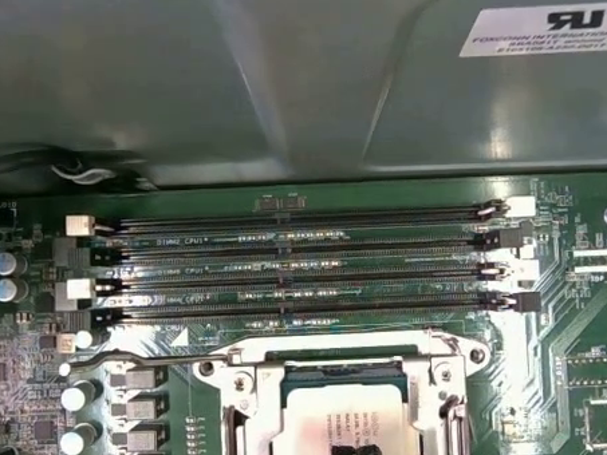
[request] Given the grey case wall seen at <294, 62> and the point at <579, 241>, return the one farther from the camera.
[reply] The point at <579, 241>.
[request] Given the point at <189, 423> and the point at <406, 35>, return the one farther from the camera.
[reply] The point at <189, 423>.
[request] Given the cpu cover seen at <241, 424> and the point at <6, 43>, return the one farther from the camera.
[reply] The cpu cover seen at <241, 424>.
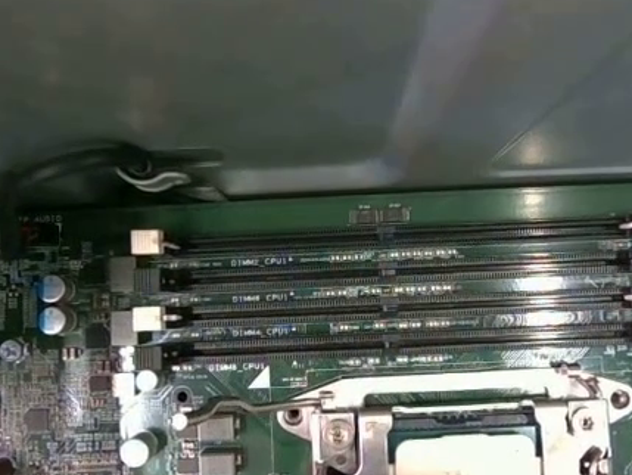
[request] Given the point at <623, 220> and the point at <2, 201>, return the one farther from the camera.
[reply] The point at <623, 220>.
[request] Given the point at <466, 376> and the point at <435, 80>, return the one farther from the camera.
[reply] The point at <466, 376>.
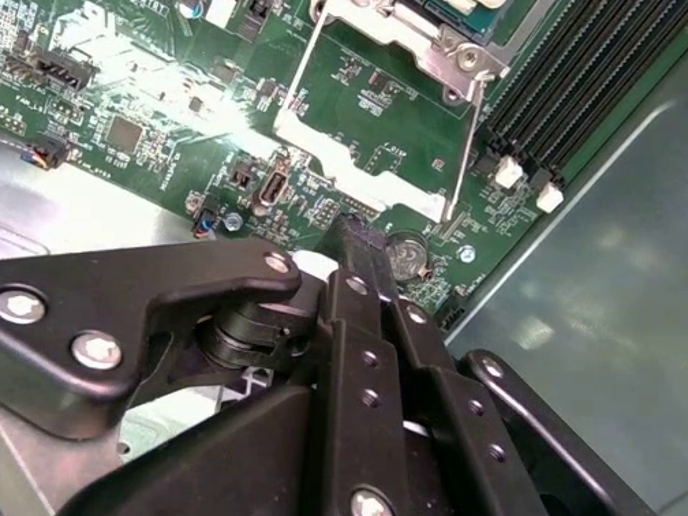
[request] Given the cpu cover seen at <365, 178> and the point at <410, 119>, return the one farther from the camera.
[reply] The point at <410, 119>.
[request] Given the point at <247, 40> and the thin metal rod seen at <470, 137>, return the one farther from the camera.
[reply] The thin metal rod seen at <470, 137>.
